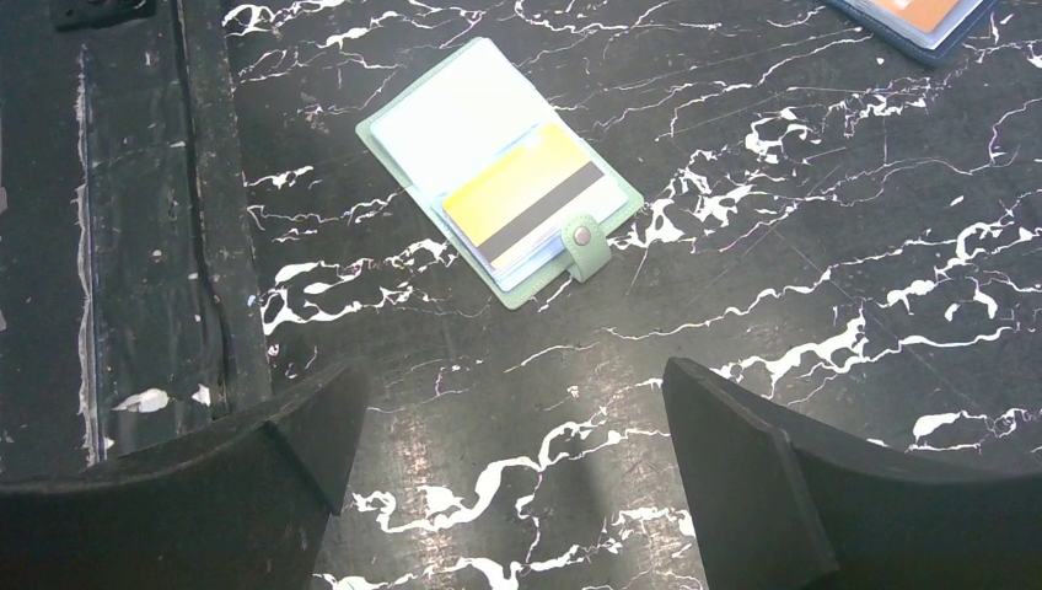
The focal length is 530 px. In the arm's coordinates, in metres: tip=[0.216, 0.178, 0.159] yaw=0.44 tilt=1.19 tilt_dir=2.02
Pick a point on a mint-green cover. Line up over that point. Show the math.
Mint-green cover: at (511, 298)
Where the gripper would land: (524, 418)
Offset right in the image ≈ -0.006 m
Offset up in the image ≈ 0.066 m
Image right, in the arm's axes = (cos(yaw), sin(yaw)) = (cos(0.44), sin(0.44)) = (0.905, 0.426)
Image up, in the arm's axes = (-sin(yaw), cos(yaw)) = (-0.426, 0.905)
Move = offset right · image right + offset up · image up = -0.006 · (0.905, 0.426) + 0.066 · (-0.426, 0.905) = (-0.034, 0.057) m
Target = tip + move = (0.216, 0.178) + (-0.034, 0.057) = (0.182, 0.235) m
Length of the move = √((-0.034)² + 0.057²) = 0.066 m
Already lined up (within 0.02 m)? 0.066 ≥ 0.02, so no
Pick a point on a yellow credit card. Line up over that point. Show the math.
Yellow credit card: at (544, 183)
Where the gripper would land: (524, 418)
Offset right in the image ≈ 0.015 m
Offset up in the image ≈ 0.132 m
Image right, in the arm's axes = (cos(yaw), sin(yaw)) = (cos(0.44), sin(0.44)) = (0.905, 0.426)
Image up, in the arm's axes = (-sin(yaw), cos(yaw)) = (-0.426, 0.905)
Move = offset right · image right + offset up · image up = 0.015 · (0.905, 0.426) + 0.132 · (-0.426, 0.905) = (-0.043, 0.126) m
Target = tip + move = (0.216, 0.178) + (-0.043, 0.126) = (0.173, 0.304) m
Length of the move = √((-0.043)² + 0.126²) = 0.133 m
Already lined up (within 0.02 m)? 0.133 ≥ 0.02, so no
